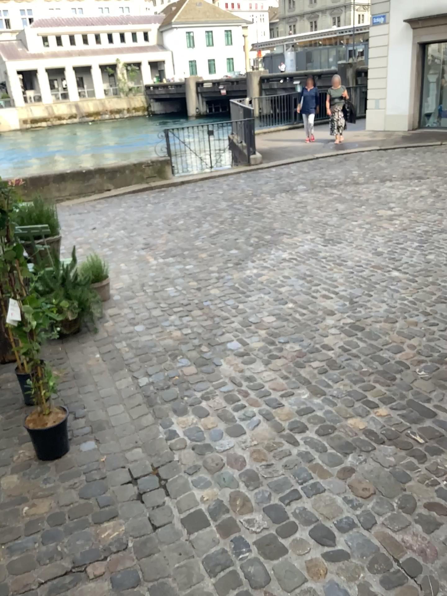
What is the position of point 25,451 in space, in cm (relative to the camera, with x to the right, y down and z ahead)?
(-97, 79, 244)

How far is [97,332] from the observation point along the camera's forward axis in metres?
3.81

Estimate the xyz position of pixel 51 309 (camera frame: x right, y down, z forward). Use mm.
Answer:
(-823, 87, 2391)

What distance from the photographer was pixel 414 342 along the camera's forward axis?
10.2 feet

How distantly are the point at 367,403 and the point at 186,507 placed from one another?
109cm

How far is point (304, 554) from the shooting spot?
5.68 ft

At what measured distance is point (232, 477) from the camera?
2135mm

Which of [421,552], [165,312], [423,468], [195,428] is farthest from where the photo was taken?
[165,312]

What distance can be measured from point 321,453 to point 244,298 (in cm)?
201

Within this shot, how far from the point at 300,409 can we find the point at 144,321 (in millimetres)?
1698

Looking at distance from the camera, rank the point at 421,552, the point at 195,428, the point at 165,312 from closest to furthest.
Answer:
1. the point at 421,552
2. the point at 195,428
3. the point at 165,312

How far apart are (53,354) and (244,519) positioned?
2008mm

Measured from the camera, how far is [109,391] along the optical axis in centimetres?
295

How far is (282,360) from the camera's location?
10.0 ft

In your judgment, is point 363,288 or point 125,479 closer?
point 125,479

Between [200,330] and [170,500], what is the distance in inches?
64.5

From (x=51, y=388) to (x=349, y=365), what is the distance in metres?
1.66

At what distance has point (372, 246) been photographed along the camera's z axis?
497 centimetres

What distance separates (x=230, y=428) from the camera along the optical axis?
8.05ft

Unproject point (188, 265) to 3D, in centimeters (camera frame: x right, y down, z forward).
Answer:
(-34, -26, 496)

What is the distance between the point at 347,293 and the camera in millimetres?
3957

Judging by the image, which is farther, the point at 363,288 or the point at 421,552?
the point at 363,288

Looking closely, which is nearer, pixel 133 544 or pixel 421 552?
pixel 421 552
